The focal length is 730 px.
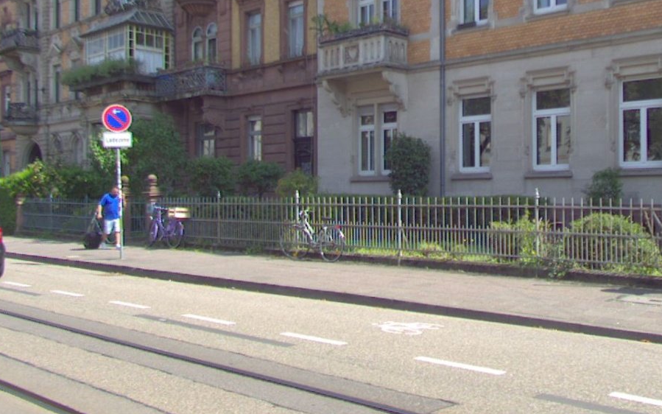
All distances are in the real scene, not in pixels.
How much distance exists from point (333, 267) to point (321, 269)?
49 centimetres

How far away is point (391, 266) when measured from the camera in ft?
43.8

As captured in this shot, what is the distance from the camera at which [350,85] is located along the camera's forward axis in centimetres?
2340

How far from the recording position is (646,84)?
19182mm

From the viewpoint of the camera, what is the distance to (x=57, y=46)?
3944cm

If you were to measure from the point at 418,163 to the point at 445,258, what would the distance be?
7518mm

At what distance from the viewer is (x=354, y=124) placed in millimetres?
23448

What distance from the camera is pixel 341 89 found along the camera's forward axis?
76.6ft

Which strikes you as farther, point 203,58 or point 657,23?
point 203,58

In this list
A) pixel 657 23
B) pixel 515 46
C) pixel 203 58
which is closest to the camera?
pixel 657 23

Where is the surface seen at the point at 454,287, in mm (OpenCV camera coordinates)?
(1853, 1168, 10824)

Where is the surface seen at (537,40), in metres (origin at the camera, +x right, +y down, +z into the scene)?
(5.35, -4.19, 18.39)

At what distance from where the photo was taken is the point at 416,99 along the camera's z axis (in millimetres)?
21327

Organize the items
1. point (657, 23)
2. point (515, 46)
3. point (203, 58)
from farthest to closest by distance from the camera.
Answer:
point (203, 58) > point (515, 46) > point (657, 23)

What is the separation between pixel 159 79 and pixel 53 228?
761 centimetres

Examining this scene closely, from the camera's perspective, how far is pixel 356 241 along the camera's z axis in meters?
17.3

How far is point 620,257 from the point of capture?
10638 mm

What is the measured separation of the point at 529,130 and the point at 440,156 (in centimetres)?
296

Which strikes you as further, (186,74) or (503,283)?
(186,74)

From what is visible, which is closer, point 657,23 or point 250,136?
point 657,23

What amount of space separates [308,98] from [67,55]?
745 inches

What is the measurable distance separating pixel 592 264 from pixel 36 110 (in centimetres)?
3600

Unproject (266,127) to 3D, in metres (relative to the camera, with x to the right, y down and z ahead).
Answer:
(-2.20, -2.76, 26.70)
